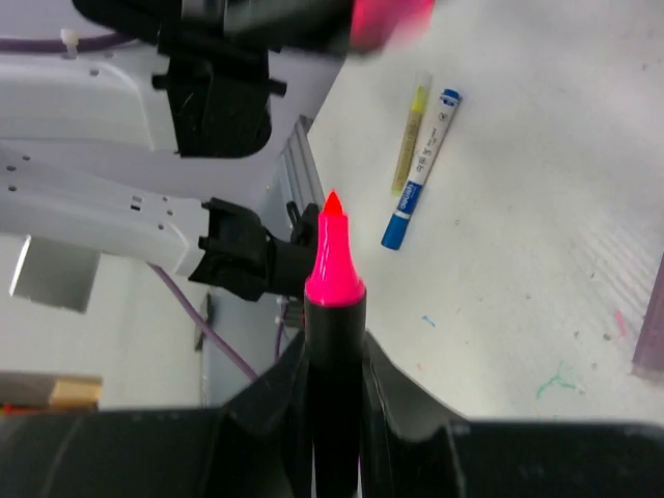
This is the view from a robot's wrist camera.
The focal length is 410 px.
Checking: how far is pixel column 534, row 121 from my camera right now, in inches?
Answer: It's roughly 10.6in from the lens.
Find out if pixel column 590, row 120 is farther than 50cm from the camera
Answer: No.
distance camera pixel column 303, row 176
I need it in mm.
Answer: Pixel column 303, row 176 sits about 592mm away.
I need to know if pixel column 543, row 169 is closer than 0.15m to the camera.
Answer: No.
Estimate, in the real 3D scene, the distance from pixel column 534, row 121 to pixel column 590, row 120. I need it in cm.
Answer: Estimated: 3.9cm.
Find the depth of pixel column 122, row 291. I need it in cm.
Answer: I'd estimate 205.2cm.
